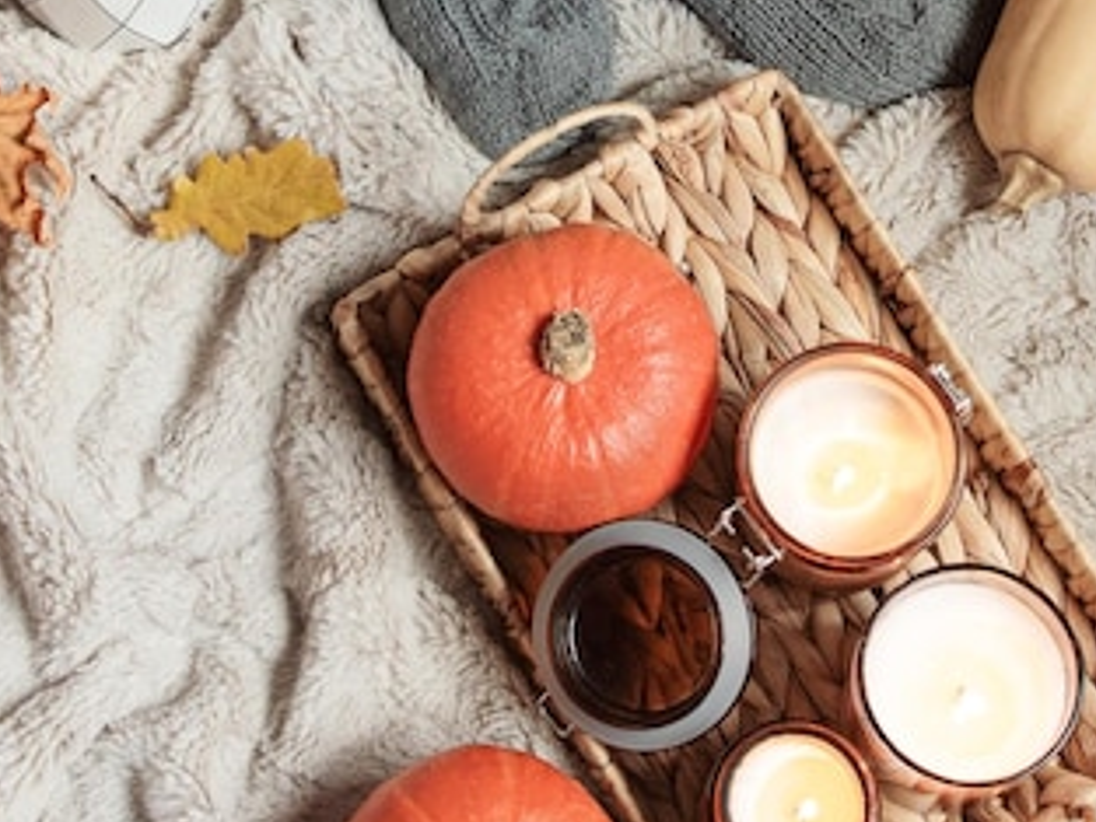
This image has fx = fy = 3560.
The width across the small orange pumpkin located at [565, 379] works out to 0.11 metres.
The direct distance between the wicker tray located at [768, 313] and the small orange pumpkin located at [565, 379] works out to 0.12 metres.
